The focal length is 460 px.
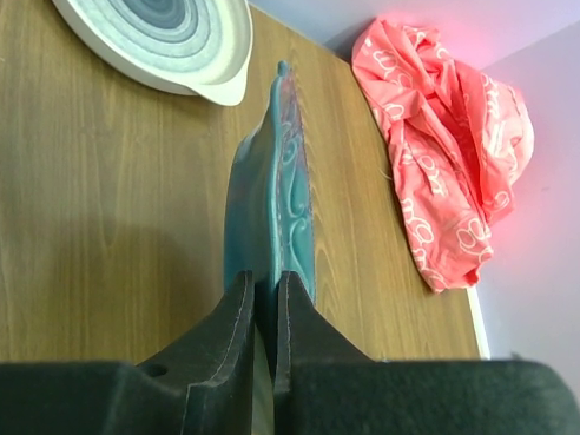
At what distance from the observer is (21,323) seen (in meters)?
0.25

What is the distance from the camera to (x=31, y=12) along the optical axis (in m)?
0.30

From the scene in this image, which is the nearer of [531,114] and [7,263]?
[7,263]

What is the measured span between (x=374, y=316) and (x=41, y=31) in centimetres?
38.4

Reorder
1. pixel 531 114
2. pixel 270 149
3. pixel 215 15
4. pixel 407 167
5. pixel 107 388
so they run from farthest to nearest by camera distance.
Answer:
pixel 531 114
pixel 407 167
pixel 215 15
pixel 270 149
pixel 107 388

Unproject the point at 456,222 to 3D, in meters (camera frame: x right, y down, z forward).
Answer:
(0.196, 0.006, 0.543)

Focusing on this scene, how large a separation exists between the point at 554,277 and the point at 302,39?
0.45 metres

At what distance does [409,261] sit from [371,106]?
20.3cm

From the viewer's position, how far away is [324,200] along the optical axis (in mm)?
478

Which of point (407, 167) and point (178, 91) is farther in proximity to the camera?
point (407, 167)

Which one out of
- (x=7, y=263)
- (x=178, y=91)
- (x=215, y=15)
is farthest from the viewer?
(x=215, y=15)

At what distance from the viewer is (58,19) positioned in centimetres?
31.7

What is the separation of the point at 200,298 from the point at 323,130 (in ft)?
0.83

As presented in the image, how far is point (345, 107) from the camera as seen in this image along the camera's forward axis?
558 millimetres

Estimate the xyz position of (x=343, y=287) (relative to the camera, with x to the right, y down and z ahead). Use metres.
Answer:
(0.053, 0.069, 0.461)

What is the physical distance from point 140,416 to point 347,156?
1.665 feet

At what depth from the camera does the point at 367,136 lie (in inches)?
22.72

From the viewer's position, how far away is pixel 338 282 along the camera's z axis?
457 mm

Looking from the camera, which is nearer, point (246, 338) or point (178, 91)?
point (246, 338)

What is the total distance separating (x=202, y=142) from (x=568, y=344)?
0.53 meters

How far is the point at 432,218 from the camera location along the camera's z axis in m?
0.56

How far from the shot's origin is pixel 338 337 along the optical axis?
0.09 metres

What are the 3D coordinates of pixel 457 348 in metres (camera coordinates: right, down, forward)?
(0.216, 0.168, 0.592)
